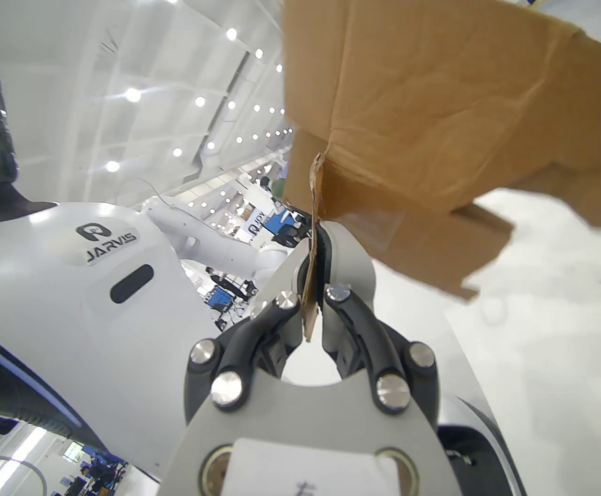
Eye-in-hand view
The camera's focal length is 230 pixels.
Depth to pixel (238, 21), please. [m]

4.317 meters

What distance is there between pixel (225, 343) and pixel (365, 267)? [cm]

6.4 centimeters

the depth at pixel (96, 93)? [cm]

326.0 centimeters

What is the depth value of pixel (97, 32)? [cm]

272.1 centimeters

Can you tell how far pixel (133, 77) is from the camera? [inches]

140.4 inches

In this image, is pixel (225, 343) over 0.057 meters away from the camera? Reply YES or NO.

YES

